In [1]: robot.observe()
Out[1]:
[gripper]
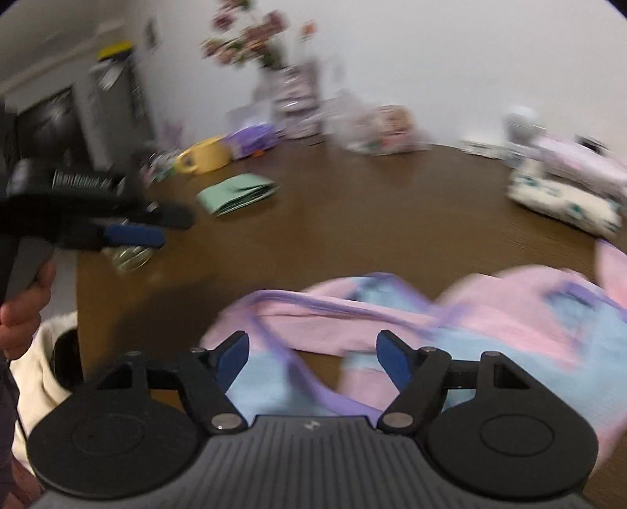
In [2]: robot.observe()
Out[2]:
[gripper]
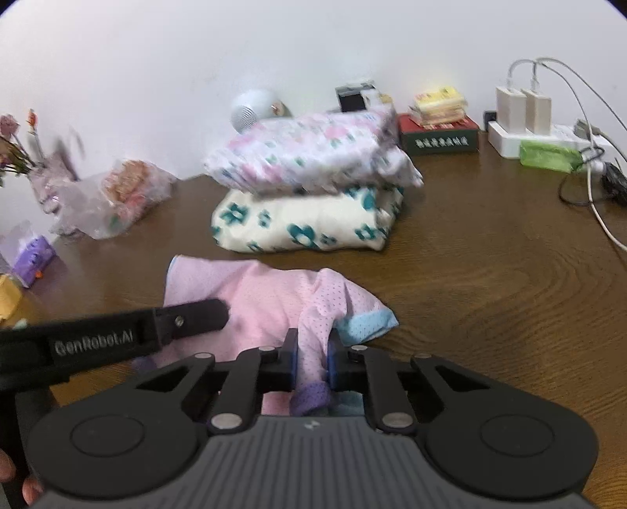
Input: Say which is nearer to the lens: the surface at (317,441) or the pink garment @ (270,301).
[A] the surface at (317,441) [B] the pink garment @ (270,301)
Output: [A] the surface at (317,441)
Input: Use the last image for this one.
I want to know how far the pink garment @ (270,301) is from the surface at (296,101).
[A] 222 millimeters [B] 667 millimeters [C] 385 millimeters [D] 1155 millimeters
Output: [C] 385 millimeters
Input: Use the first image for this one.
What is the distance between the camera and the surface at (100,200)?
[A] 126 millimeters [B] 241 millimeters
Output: [A] 126 millimeters
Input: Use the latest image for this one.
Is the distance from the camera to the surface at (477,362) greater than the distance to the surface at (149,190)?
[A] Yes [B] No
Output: [B] No
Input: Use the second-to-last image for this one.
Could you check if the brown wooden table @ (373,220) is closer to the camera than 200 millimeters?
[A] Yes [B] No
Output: [B] No
